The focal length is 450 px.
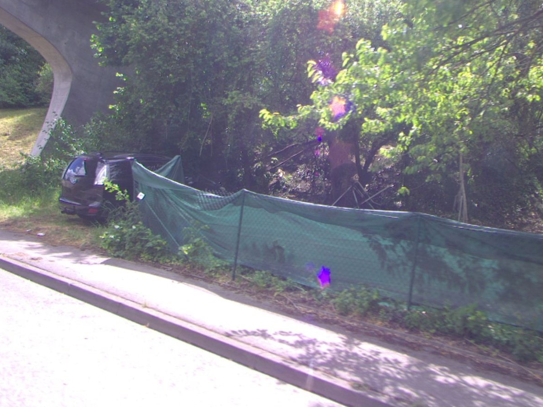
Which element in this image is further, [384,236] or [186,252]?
[186,252]

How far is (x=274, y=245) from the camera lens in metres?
6.76

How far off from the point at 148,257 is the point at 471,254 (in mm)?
5206

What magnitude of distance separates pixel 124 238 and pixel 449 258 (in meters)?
5.71

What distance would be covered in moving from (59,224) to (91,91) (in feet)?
32.6

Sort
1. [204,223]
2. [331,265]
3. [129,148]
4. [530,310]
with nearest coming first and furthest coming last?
[530,310]
[331,265]
[204,223]
[129,148]

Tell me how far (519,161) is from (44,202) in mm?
16253

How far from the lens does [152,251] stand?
769 centimetres

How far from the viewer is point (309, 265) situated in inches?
255

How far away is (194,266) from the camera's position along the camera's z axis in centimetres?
731

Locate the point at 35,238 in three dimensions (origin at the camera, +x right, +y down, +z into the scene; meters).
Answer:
(-4.52, 0.65, 9.21)

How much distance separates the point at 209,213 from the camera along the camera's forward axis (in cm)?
732

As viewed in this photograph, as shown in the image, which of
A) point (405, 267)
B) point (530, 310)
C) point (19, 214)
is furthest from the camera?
point (19, 214)

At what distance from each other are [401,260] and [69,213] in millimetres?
8007

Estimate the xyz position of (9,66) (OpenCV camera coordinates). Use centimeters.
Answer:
(-1668, -846, 3068)

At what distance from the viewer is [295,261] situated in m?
6.73

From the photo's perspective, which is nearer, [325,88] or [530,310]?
[530,310]

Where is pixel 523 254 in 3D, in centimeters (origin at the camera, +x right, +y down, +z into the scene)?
(265, 52, 453)

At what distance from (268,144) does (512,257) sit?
16509mm

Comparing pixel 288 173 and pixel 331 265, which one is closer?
pixel 331 265

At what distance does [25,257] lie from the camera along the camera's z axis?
7360mm

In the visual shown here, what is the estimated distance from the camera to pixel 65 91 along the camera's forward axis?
1824 cm

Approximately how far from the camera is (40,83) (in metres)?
25.2
